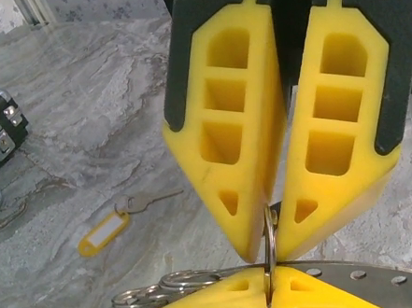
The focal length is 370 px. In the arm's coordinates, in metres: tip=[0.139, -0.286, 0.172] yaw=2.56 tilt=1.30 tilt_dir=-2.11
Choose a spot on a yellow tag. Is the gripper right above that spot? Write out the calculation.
Yellow tag: pixel (108, 230)
Going straight down, the gripper lands at: (266, 290)
Offset right in the picture ≈ -0.157 m
Offset up in the picture ≈ 0.143 m
Picture right, in the arm's axes = (cos(yaw), sin(yaw)) = (cos(2.56), sin(2.56)) = (-0.836, 0.549)
Picture up, in the arm's axes = (-sin(yaw), cos(yaw)) = (-0.549, -0.836)
Move = offset right × picture right + offset up × picture up = -0.157 × (-0.836, 0.549) + 0.143 × (-0.549, -0.836) = (0.053, -0.206) m
Target = tip + move = (0.139, -0.286) + (0.053, -0.206) = (0.192, -0.492) m
Length of the move = √(0.053² + (-0.206)²) = 0.213 m
Lined up (within 0.02 m)? 0.213 ≥ 0.02, so no
